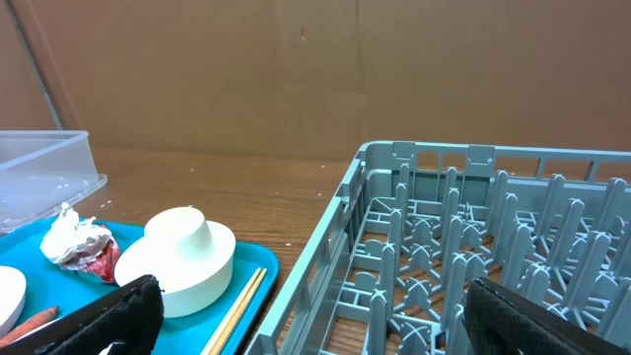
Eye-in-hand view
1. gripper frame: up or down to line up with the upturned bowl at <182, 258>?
down
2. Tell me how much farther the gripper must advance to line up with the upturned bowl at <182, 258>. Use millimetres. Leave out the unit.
176
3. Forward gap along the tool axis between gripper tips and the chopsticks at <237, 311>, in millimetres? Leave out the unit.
157
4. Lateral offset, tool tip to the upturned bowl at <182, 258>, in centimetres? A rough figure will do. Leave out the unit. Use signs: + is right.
-13
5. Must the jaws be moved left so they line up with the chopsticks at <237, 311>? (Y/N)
Y.
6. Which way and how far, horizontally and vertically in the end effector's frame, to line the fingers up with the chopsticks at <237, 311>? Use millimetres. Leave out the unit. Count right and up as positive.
[-75, -179]
